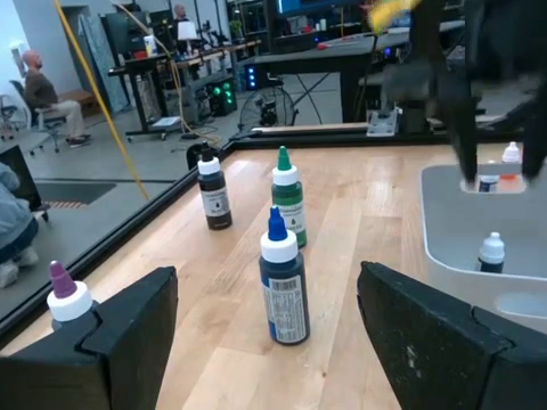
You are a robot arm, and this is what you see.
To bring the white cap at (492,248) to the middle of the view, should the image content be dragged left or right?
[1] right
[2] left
2
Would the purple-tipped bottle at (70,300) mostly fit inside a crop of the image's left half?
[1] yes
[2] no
1
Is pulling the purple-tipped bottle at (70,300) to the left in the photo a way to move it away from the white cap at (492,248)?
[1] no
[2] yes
2
